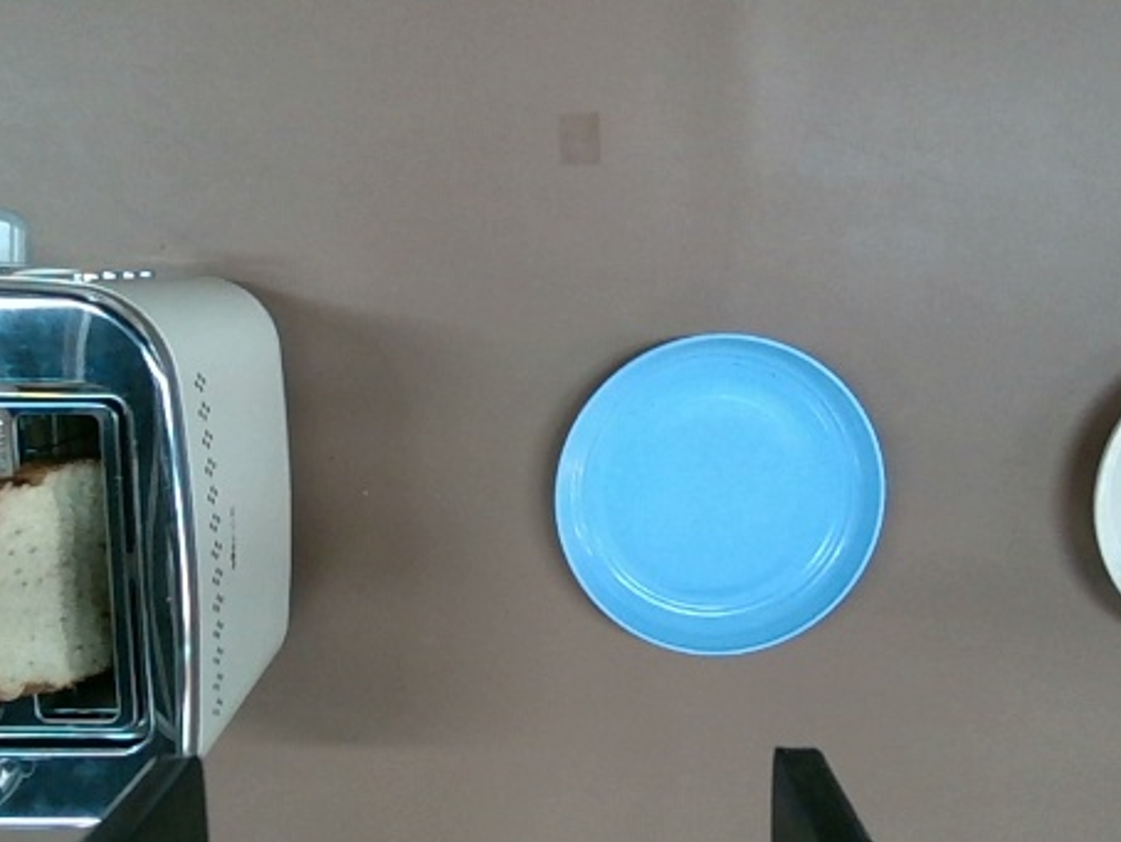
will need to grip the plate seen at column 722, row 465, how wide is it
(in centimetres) 19.9cm
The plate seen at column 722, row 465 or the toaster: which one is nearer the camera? the toaster
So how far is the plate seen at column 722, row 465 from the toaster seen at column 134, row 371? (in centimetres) 33.9cm
